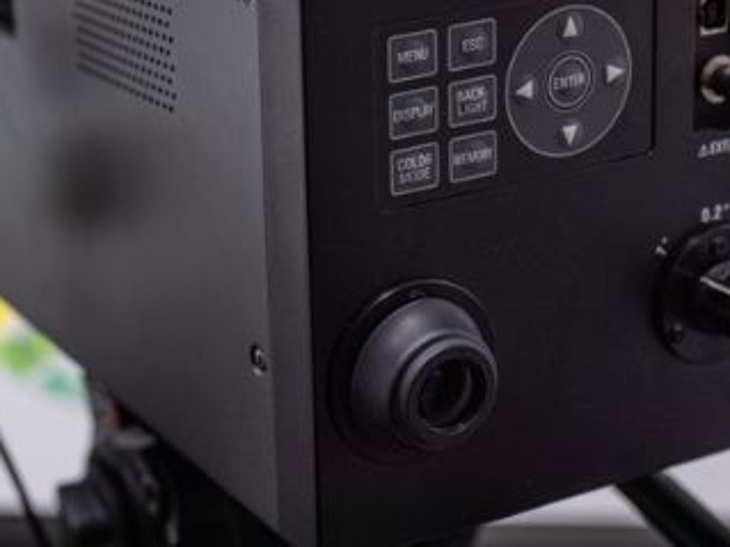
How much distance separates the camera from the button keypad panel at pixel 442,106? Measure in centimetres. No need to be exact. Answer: 72 cm.
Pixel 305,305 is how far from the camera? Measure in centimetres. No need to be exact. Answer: 72 cm.
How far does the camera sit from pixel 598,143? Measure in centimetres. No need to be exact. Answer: 75 cm.
